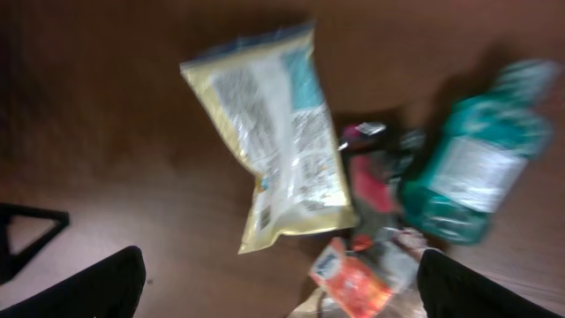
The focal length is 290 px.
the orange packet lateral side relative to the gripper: right
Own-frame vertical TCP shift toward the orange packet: down
